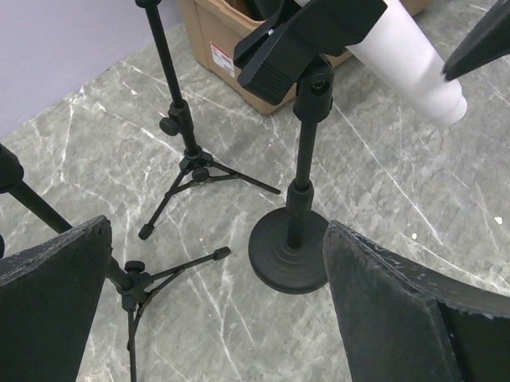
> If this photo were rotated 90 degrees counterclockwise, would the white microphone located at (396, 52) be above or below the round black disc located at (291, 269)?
Above.
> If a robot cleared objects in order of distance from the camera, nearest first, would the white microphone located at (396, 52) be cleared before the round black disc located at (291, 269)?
Yes.
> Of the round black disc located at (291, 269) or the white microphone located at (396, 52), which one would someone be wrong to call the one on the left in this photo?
The white microphone.
